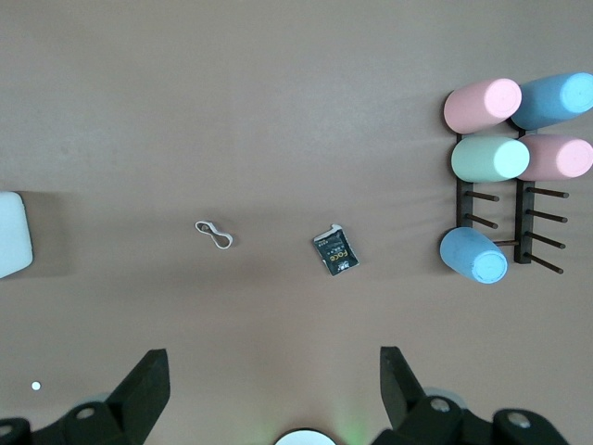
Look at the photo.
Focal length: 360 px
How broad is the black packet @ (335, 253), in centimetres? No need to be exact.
5 centimetres.

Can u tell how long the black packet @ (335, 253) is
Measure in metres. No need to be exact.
0.08 metres.

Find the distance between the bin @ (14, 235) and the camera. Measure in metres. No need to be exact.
0.60 metres.

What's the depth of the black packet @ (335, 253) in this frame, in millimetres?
647 millimetres.

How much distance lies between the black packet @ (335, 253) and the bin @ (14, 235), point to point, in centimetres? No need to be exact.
55 centimetres.

